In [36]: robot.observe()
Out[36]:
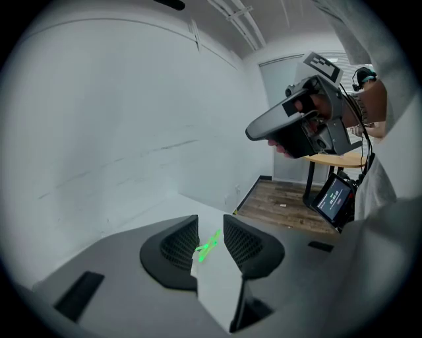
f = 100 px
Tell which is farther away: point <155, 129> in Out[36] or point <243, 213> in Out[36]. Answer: point <243, 213> in Out[36]
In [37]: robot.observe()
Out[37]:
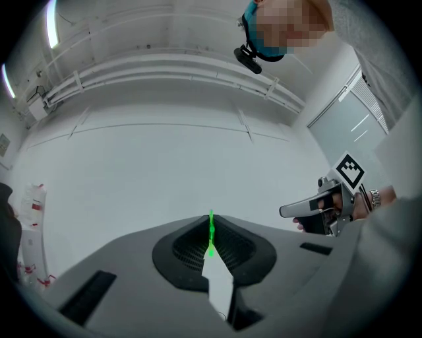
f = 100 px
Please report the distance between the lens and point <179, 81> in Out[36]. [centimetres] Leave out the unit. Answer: 54.9
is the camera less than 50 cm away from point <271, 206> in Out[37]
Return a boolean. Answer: False
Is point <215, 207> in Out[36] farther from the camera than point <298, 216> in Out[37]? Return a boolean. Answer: True
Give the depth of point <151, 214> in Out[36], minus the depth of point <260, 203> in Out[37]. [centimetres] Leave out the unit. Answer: -32.3
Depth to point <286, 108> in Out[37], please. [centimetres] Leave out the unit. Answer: 160.2
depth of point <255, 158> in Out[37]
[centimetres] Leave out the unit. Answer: 98.6
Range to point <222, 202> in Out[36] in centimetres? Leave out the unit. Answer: 102.6
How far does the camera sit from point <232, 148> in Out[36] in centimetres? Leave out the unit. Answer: 109.1
